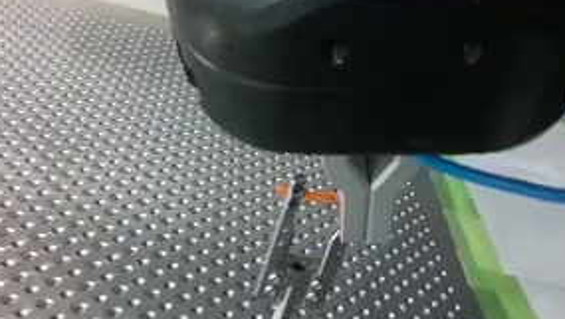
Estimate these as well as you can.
The distance from the camera to the spot at (385, 310) is 436 mm.
In the real scene, the spot at (211, 278) and the spot at (139, 191) are separated by 110 mm, point to point.
The picture puts the spot at (117, 137) at a depth of 553 mm.
